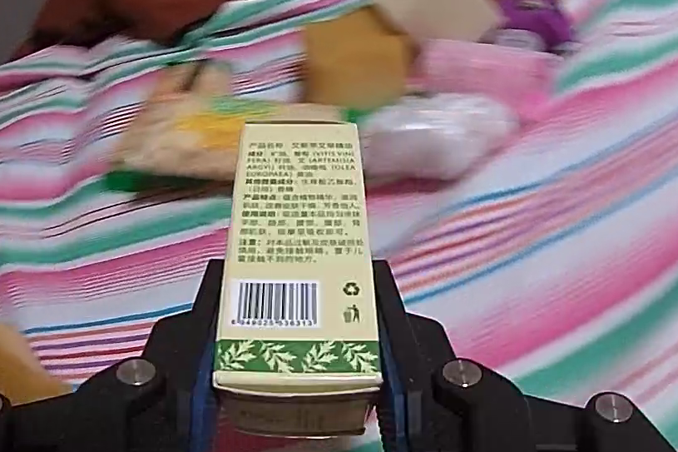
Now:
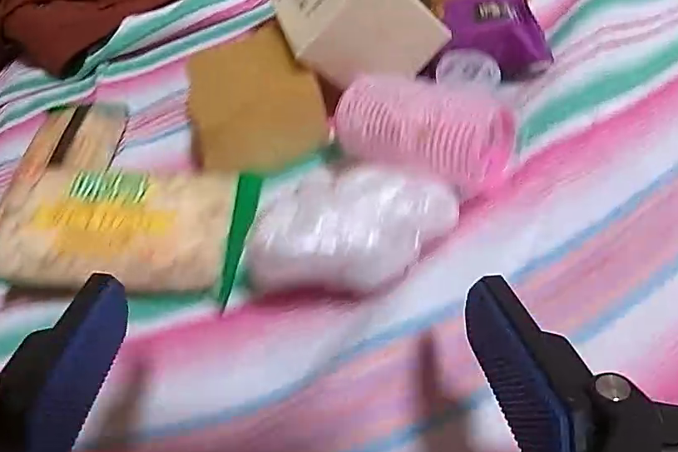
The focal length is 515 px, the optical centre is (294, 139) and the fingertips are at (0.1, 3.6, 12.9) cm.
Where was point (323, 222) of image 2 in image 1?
[422, 116]
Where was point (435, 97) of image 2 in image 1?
[497, 51]
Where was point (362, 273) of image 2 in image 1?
[447, 156]
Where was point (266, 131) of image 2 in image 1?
[364, 76]
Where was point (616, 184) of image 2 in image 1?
[624, 123]
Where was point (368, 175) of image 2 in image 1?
[448, 95]
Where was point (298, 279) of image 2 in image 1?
[396, 164]
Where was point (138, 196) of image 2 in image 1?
[269, 112]
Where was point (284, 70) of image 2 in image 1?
[379, 33]
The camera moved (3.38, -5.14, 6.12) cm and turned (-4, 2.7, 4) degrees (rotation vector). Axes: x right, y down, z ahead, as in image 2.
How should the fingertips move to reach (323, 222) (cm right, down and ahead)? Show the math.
Same point in image 1: (422, 116)
Lens distortion: small
Without the rotation = (422, 116) rotated by (4, -2.7, -4) degrees = (394, 72)
Parallax in y = 72 - 222 = -150 px
Pixels from centre = 72 - 139 = -67 px
Depth = (focal length × move down - pixels from centre × move ahead) / parallax = (515 × (-5.14) - (-67) × 6.12) / (-150) = (-2647.1 - (-410.04)) / (-150) = -2237.06 / (-150) = 14.9 cm
Right of the camera = (x - centre x) × depth / focal length = (323 - 294) × 14.9 / 515 = 0.8 cm
Down from the camera = (y - centre y) × depth / focal length = (222 - 139) × 14.9 / 515 = 2.4 cm
From the fingertips = (right, down, depth) - fingertips = (0.8, 2.4, 14.9) - (0.1, 3.6, 12.9) = (0.7, -1.2, 2.0) cm
Between the fingers? no
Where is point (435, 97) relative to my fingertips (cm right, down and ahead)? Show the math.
Same point in image 1: (497, 51)
Lens distortion: too large to triangulate
Depth by eye ≈ 17.8 cm
Right of the camera = (x - centre x) × depth / focal length = (435 - 294) × 17.8 / 515 = 4.9 cm
Down from the camera = (y - centre y) × depth / focal length = (97 - 139) × 17.8 / 515 = -1.5 cm
From the fingertips = (right, down, depth) - fingertips = (4.9, -1.5, 17.8) - (0.1, 3.6, 12.9) = (4.8, -5.1, 4.9) cm
Between the fingers? no
